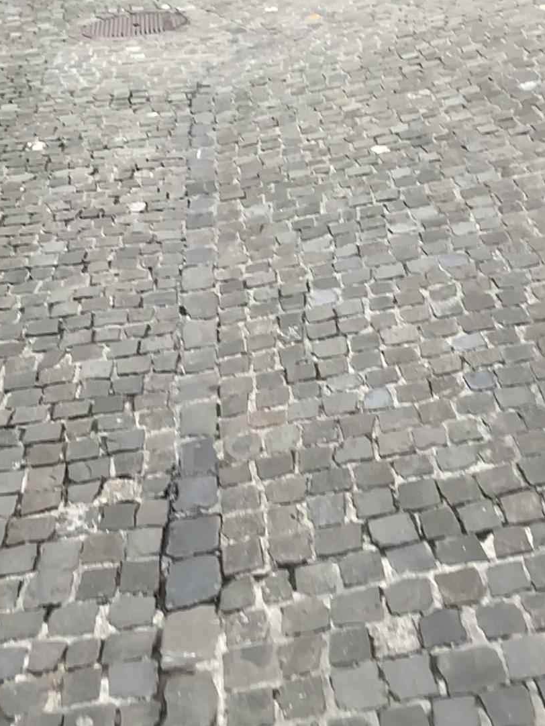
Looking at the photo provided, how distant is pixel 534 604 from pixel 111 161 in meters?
3.26

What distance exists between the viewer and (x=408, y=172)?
4.04 m

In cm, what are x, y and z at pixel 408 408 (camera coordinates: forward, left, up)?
(272, -35, -11)

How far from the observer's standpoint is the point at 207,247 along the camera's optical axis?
3.78m

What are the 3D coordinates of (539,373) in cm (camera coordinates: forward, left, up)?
(275, -69, -3)

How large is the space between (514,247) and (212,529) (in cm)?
149

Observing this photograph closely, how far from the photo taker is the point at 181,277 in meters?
3.61

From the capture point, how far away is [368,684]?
1.97 m

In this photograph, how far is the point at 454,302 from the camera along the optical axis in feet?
10.3

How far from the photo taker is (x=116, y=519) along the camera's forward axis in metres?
2.53

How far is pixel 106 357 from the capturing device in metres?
3.21

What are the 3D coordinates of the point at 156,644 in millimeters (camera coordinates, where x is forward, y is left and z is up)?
(2153, 222, -544)

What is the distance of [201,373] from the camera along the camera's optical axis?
10.0 feet

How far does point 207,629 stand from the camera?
217 cm
